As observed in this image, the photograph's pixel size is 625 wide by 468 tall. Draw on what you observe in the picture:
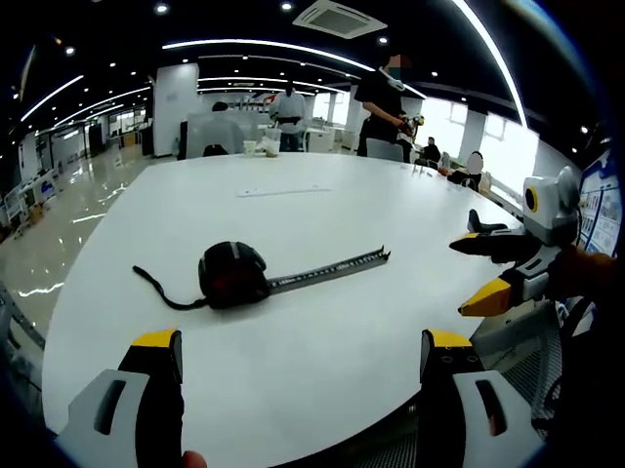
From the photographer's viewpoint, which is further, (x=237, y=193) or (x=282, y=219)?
(x=237, y=193)

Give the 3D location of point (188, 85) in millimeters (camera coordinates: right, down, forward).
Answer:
(-3146, -4059, 3659)

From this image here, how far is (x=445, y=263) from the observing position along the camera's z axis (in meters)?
0.410

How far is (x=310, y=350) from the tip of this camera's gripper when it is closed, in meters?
0.138

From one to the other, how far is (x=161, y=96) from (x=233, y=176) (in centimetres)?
562.3

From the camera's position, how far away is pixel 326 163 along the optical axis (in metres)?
1.050

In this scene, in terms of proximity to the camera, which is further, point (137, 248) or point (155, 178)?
point (155, 178)

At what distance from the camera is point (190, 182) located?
64.6 cm

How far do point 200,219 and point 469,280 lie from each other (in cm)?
64.6

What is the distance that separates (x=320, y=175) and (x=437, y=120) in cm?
620.1

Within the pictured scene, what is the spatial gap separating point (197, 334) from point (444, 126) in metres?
6.717

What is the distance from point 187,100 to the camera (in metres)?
3.882

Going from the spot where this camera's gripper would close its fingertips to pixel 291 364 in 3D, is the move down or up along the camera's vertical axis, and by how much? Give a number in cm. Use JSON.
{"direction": "down", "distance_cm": 8.9}

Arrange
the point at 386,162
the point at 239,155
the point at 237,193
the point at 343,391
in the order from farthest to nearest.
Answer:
the point at 386,162, the point at 239,155, the point at 237,193, the point at 343,391

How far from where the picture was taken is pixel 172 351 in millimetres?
73

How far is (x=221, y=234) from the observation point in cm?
40.5

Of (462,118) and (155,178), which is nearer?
(155,178)

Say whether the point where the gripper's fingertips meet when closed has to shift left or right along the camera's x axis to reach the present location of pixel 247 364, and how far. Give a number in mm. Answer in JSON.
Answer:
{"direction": "left", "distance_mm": 74}

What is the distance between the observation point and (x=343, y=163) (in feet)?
3.659

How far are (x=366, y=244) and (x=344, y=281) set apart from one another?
0.443 feet

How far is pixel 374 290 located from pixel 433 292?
0.124 metres

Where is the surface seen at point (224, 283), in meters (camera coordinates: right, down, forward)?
(-0.099, 0.053, 0.227)

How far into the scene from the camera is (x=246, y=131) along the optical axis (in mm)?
1121

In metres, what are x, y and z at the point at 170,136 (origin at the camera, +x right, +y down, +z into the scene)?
(-3.648, -2.720, 4.106)

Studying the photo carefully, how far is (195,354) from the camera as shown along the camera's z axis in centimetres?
19.6

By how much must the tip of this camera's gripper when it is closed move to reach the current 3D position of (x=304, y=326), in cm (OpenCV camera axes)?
(-0.8, 5.8, 14.2)

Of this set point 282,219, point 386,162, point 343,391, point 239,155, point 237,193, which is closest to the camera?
point 343,391
